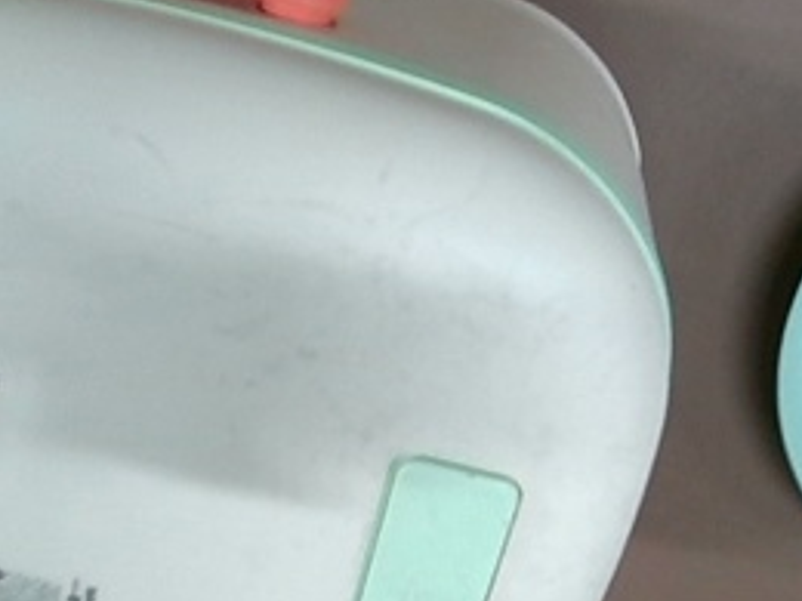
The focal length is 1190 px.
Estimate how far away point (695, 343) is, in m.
0.414
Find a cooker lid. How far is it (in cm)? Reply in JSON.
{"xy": [183, 368], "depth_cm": 22.0}
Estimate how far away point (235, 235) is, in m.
0.211
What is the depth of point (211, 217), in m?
0.210
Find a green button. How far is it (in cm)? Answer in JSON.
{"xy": [442, 553], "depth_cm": 23.2}
